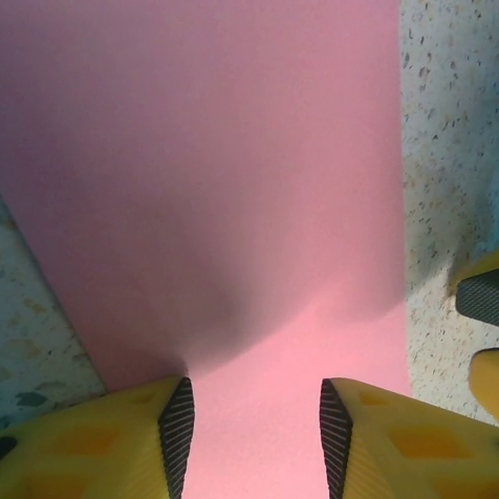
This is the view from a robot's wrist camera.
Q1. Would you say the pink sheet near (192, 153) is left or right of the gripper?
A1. left

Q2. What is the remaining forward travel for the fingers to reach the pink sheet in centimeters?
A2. 0.9 cm

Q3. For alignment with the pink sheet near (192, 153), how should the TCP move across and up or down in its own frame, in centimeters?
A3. 1.2 cm left, 5.3 cm up

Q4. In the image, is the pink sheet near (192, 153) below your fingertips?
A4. no

